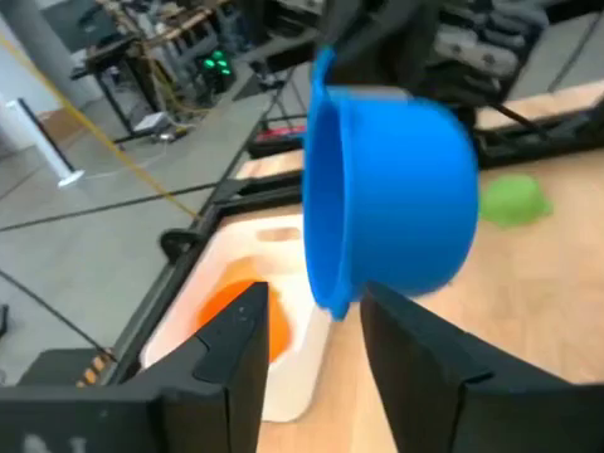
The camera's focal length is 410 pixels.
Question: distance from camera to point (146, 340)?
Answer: 46.6 centimetres or so.

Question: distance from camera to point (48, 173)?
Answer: 464.4 centimetres or so.

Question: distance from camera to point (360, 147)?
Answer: 13.1 centimetres or so.

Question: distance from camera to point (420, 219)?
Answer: 13.2 centimetres or so.

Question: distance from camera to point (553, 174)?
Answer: 47.8 centimetres or so.

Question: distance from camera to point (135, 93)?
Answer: 440.8 centimetres or so.

